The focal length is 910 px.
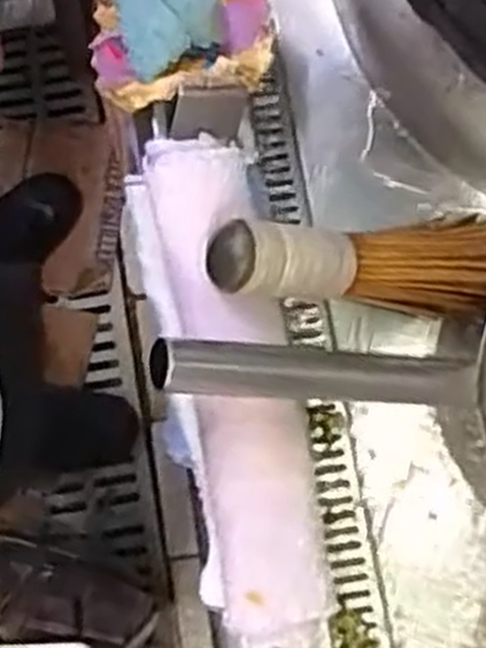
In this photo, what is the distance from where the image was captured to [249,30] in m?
0.69

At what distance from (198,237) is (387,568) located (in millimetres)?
296

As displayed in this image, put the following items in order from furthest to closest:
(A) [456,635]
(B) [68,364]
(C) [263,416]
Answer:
(B) [68,364], (A) [456,635], (C) [263,416]

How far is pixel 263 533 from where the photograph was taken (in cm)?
61.6

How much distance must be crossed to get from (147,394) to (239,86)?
853 millimetres

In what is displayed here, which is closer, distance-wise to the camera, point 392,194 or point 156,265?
point 156,265

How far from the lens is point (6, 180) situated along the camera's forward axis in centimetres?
148.6

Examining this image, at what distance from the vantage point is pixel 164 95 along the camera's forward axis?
645 millimetres

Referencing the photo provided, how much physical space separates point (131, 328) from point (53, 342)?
5.12 inches

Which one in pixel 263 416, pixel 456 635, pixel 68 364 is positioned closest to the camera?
pixel 263 416

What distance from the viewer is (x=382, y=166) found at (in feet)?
2.51

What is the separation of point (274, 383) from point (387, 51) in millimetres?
306

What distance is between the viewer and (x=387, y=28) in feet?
2.33

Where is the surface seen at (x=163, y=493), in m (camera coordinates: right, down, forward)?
(-0.125, 0.257, 1.441)

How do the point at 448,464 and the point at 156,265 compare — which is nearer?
the point at 156,265

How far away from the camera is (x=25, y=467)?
1446 mm

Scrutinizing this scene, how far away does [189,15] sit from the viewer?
637 millimetres

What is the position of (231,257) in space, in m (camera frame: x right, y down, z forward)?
(-0.008, -0.044, 0.587)

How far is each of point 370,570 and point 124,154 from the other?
0.95 metres

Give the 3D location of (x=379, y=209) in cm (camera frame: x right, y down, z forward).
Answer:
(11.3, -9.6, 76.2)

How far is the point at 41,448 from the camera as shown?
1448 mm

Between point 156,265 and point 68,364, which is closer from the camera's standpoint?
point 156,265

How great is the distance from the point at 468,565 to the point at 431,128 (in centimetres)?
34.6
